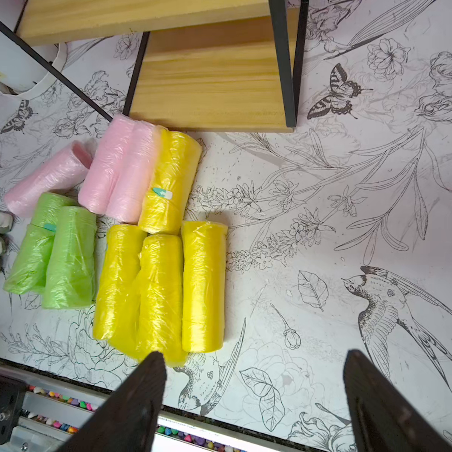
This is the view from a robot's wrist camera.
The width across the yellow roll at column 203, row 234 works out to 5.0 centimetres.
Of the pink roll at column 60, row 173 and the yellow roll at column 203, row 234, the camera is closer to the yellow roll.
